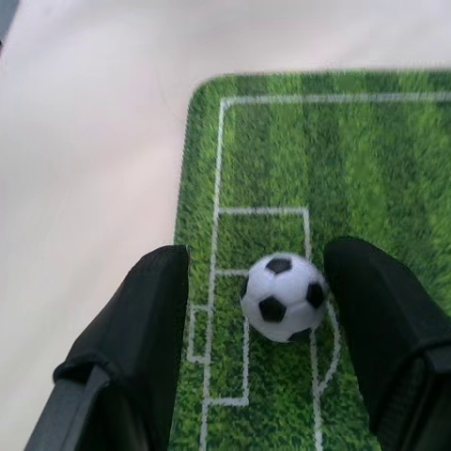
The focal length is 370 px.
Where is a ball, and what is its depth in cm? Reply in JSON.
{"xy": [285, 288], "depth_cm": 9.4}
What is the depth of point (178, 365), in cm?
8.2
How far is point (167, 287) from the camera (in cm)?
7.4
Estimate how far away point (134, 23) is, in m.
0.17
